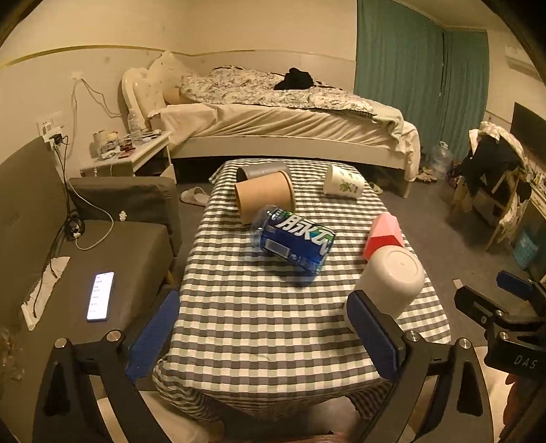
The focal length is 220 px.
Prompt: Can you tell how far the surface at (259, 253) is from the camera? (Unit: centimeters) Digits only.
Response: 32.1

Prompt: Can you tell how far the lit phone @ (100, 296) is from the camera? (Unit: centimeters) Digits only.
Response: 40.8

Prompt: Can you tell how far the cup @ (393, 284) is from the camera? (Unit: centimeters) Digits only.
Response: 16.8

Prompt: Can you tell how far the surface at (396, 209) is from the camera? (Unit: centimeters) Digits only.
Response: 137.2

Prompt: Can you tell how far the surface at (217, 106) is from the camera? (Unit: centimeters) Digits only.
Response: 119.3

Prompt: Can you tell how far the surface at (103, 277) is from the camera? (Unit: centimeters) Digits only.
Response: 45.5

